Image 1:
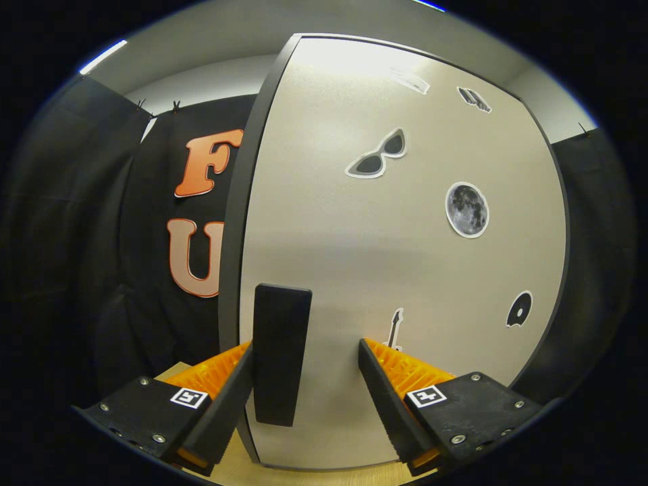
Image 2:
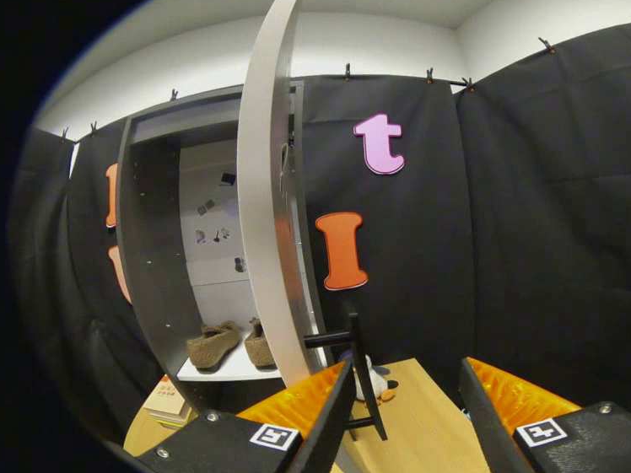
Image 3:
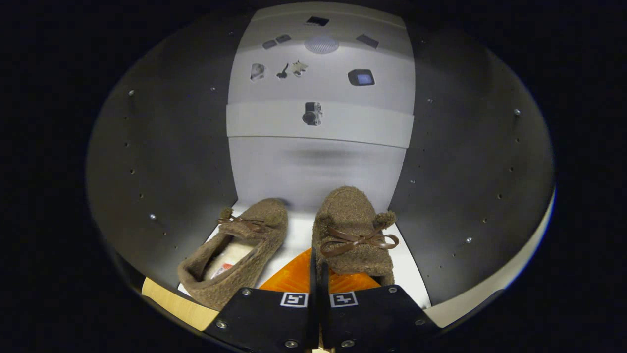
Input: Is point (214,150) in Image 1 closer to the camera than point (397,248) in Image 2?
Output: yep
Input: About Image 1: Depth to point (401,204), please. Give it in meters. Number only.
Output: 0.143
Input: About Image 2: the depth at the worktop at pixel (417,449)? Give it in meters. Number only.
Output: 0.427
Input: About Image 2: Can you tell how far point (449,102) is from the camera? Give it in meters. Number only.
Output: 1.018
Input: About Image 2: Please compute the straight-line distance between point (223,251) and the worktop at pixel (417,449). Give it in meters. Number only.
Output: 0.758
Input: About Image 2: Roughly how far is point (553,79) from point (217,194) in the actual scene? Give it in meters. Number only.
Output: 1.124
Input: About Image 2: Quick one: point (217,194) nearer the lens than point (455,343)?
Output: yep
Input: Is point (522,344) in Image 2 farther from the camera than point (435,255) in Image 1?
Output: yep
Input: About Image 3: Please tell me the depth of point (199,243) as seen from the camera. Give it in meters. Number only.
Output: 0.189
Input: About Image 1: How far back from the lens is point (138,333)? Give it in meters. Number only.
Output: 0.645
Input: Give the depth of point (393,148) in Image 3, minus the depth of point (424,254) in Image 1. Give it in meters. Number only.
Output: 0.122
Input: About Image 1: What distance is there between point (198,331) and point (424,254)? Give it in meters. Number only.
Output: 0.874
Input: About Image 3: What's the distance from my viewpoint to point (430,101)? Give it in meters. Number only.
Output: 0.176
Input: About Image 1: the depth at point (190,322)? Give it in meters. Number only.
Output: 0.704
